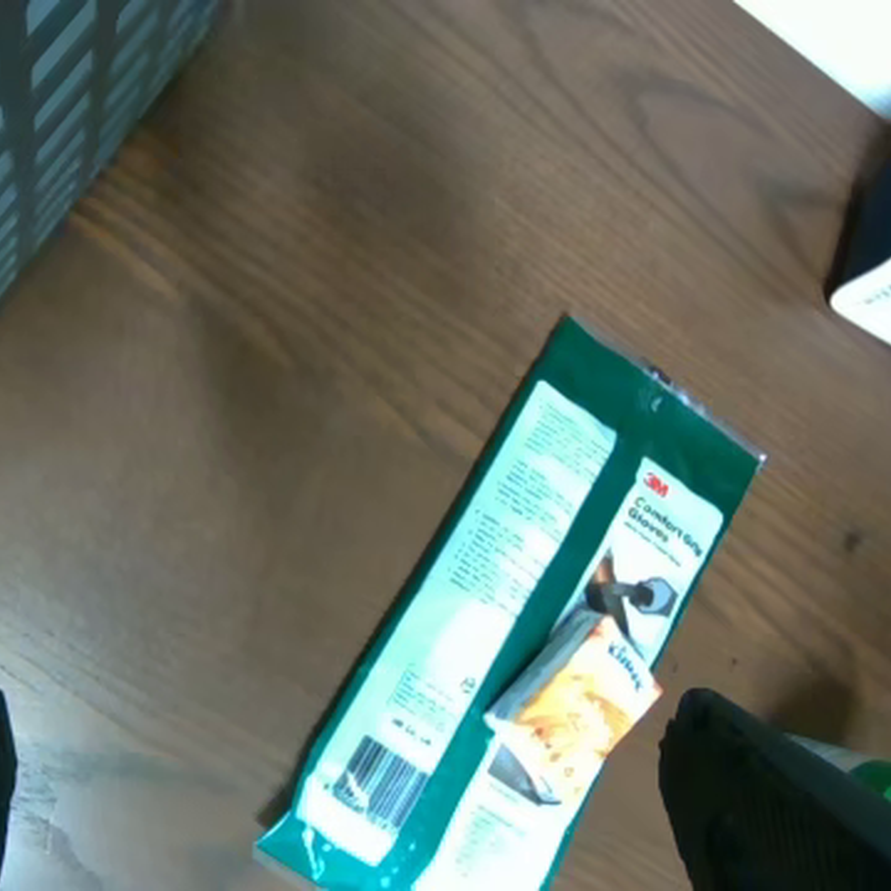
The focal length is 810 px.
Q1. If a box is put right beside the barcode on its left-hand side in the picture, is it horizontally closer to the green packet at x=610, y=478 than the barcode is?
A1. no

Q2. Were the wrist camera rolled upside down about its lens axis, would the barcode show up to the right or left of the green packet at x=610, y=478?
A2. right

